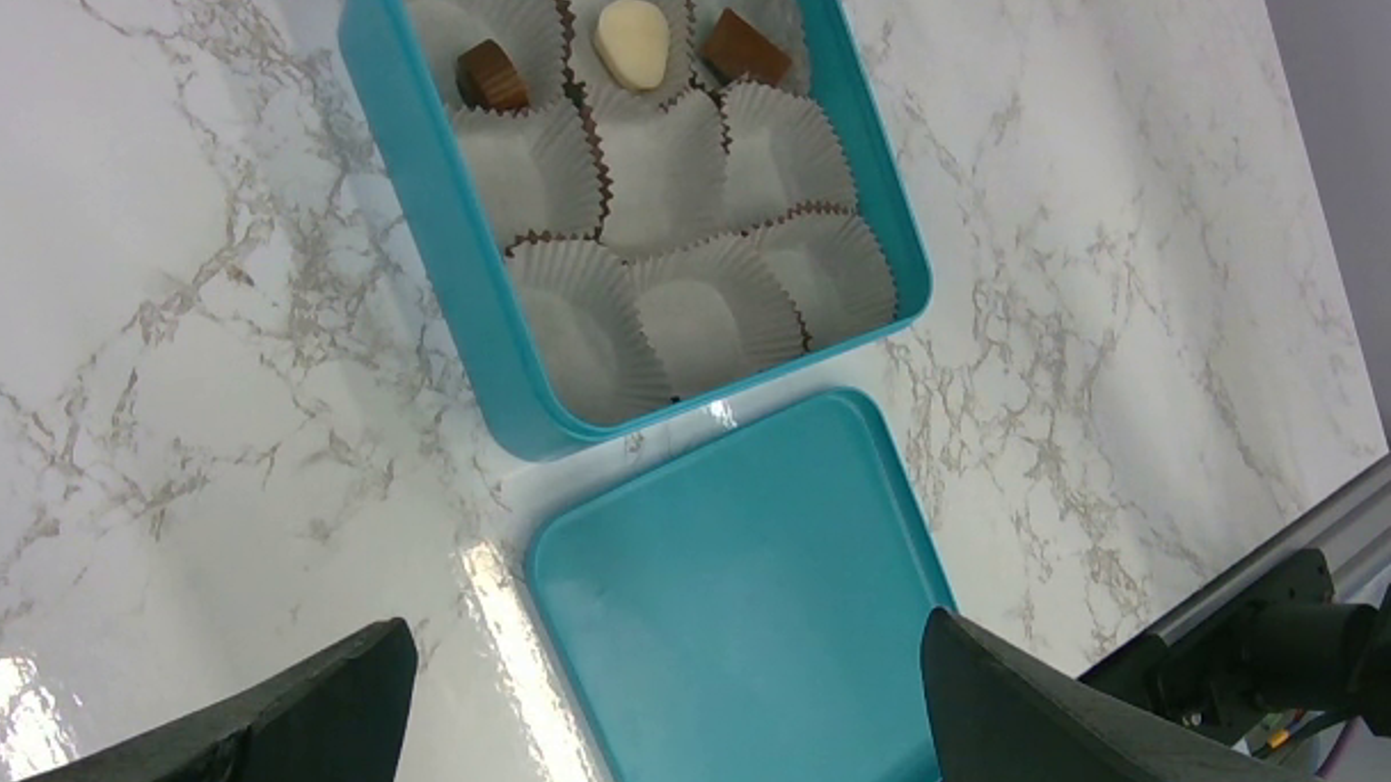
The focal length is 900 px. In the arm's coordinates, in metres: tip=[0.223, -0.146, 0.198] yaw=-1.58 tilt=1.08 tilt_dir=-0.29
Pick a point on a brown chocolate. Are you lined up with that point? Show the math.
Brown chocolate: pixel (737, 51)
Going straight down, the gripper lands at: (423, 641)
Error right in the picture ≈ 0.118 m
Error up in the picture ≈ 0.247 m
Picture right, in the arm's axes = (cos(yaw), sin(yaw)) = (cos(-1.58), sin(-1.58)) = (-0.009, -1.000)
Picture up, in the arm's axes = (-sin(yaw), cos(yaw)) = (1.000, -0.009)
Move = error right * picture right + error up * picture up = 0.118 * (-0.009, -1.000) + 0.247 * (1.000, -0.009) = (0.246, -0.120) m
New position = tip + move = (0.223, -0.146) + (0.246, -0.120) = (0.469, -0.266) m
Distance to move = sqrt(0.246^2 + (-0.120)^2) = 0.274 m
Lined up (within 0.02 m)? 0.274 >= 0.02, so no
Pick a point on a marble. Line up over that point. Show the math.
Marble: pixel (213, 456)
Going straight down, the gripper lands at: (423, 641)
Error right in the picture ≈ -0.071 m
Error up in the picture ≈ 0.059 m
Picture right, in the arm's axes = (cos(yaw), sin(yaw)) = (cos(-1.58), sin(-1.58)) = (-0.009, -1.000)
Picture up, in the arm's axes = (-sin(yaw), cos(yaw)) = (1.000, -0.009)
Move = error right * picture right + error up * picture up = -0.071 * (-0.009, -1.000) + 0.059 * (1.000, -0.009) = (0.060, 0.070) m
New position = tip + move = (0.223, -0.146) + (0.060, 0.070) = (0.283, -0.076) m
Distance to move = sqrt(0.060^2 + 0.070^2) = 0.092 m
Lined up to begin with (within 0.02 m)? 0.092 >= 0.02, so no
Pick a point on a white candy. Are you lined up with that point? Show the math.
White candy: pixel (630, 40)
Going straight down, the gripper lands at: (423, 641)
Error right in the picture ≈ 0.068 m
Error up in the picture ≈ 0.236 m
Picture right, in the arm's axes = (cos(yaw), sin(yaw)) = (cos(-1.58), sin(-1.58)) = (-0.009, -1.000)
Picture up, in the arm's axes = (-sin(yaw), cos(yaw)) = (1.000, -0.009)
Move = error right * picture right + error up * picture up = 0.068 * (-0.009, -1.000) + 0.236 * (1.000, -0.009) = (0.235, -0.070) m
New position = tip + move = (0.223, -0.146) + (0.235, -0.070) = (0.458, -0.216) m
Distance to move = sqrt(0.235^2 + (-0.070)^2) = 0.245 m
Lined up (within 0.02 m)? 0.245 >= 0.02, so no
